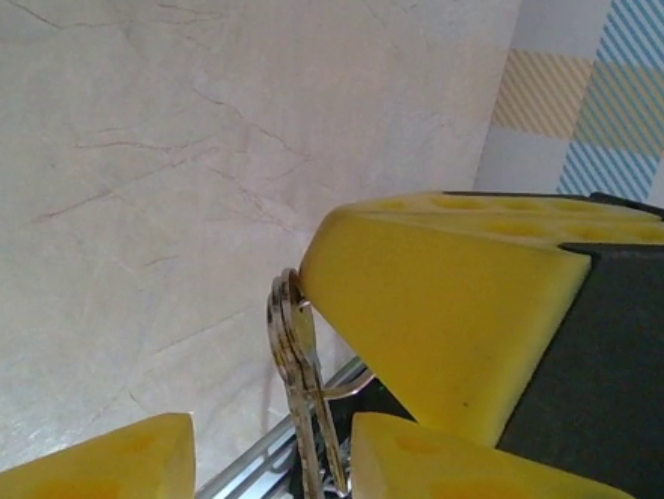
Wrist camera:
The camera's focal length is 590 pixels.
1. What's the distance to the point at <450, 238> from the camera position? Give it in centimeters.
Around 8.7 cm
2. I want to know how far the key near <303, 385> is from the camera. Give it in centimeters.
Around 10.7 cm
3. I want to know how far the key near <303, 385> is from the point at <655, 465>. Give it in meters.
Around 0.055 m
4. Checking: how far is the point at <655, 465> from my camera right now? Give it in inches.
Around 3.7 in
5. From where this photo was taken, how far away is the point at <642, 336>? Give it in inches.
Around 3.4 in
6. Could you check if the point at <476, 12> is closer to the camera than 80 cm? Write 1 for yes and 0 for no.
1
